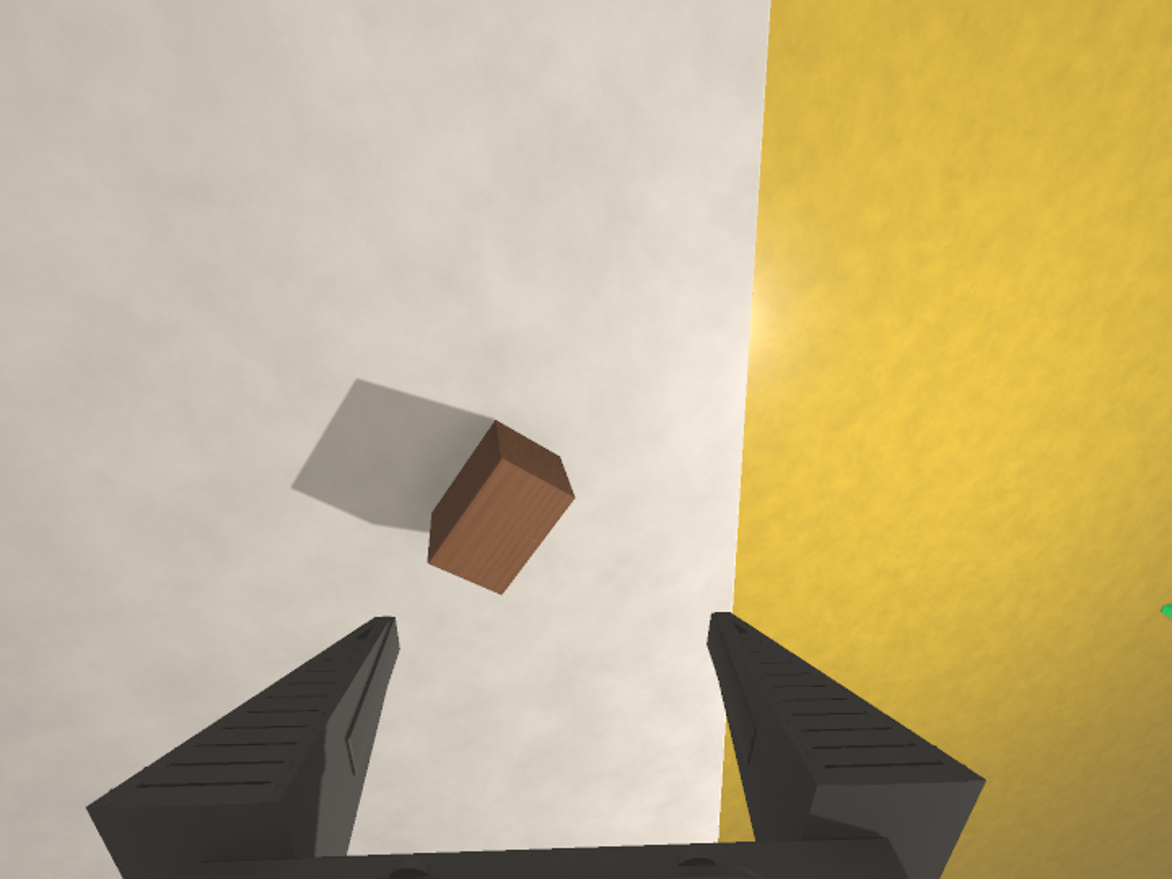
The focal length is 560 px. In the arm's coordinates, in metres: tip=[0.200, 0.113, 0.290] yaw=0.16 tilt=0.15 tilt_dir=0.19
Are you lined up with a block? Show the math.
Block: pixel (498, 510)
Where the gripper would land: (491, 328)
Error right in the picture ~ -0.002 m
Error up in the picture ~ -0.100 m
Picture right, in the arm's axes = (cos(yaw), sin(yaw)) = (cos(0.16), sin(0.16)) = (0.987, 0.159)
Picture up, in the arm's axes = (-sin(yaw), cos(yaw)) = (-0.159, 0.987)
Move = error right * picture right + error up * picture up = -0.002 * (0.987, 0.159) + (-0.100) * (-0.159, 0.987) = (0.014, -0.099) m
New position = tip + move = (0.200, 0.113) + (0.014, -0.099) = (0.214, 0.014) m
Distance to move = sqrt(0.014**2 + (-0.099)**2) = 0.100 m
Lined up (within 0.02 m)? 0.100 >= 0.02, so no
